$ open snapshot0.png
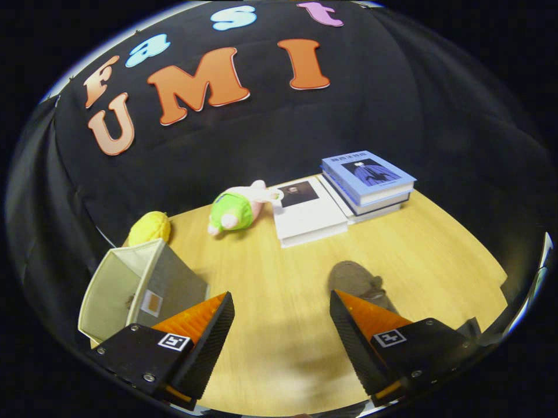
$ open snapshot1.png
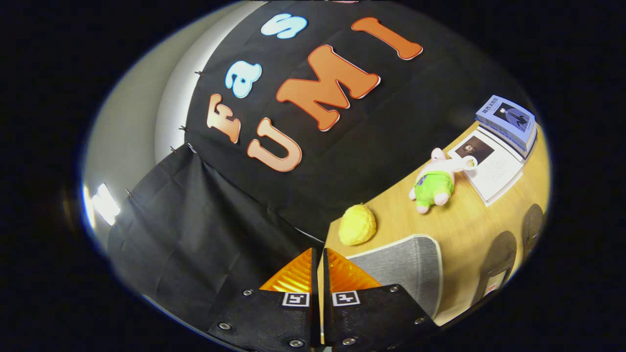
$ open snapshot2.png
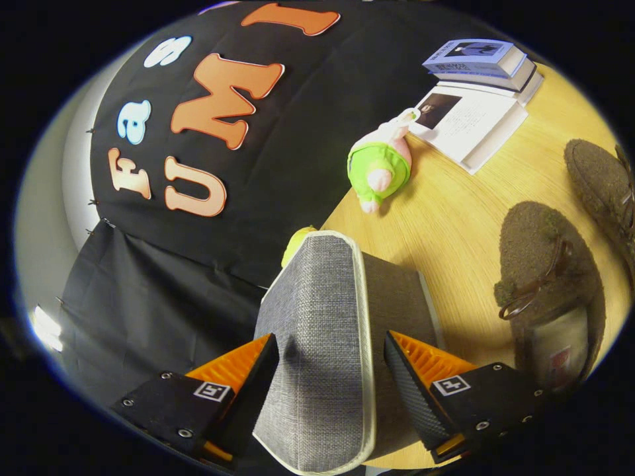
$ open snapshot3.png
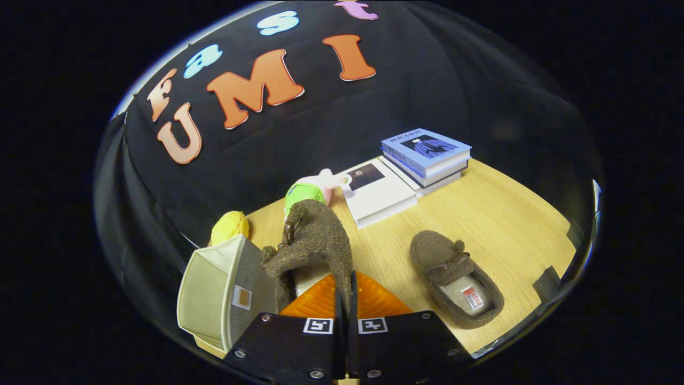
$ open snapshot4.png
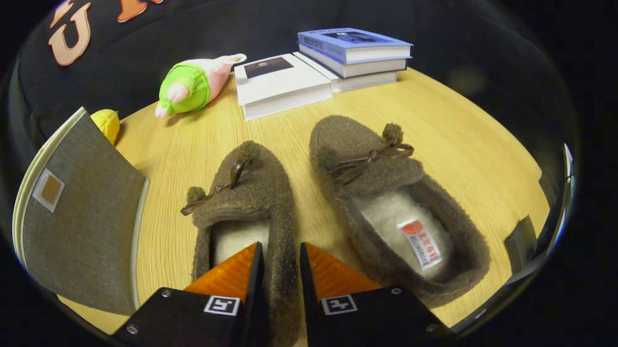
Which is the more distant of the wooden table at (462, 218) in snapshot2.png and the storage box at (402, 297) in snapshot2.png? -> the wooden table
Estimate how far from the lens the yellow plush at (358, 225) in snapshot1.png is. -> 52.5 cm
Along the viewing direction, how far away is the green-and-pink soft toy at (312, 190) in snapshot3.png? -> 43.1 cm
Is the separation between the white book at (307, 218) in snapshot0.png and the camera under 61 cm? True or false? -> true
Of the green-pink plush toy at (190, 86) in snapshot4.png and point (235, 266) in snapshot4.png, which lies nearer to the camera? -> point (235, 266) in snapshot4.png
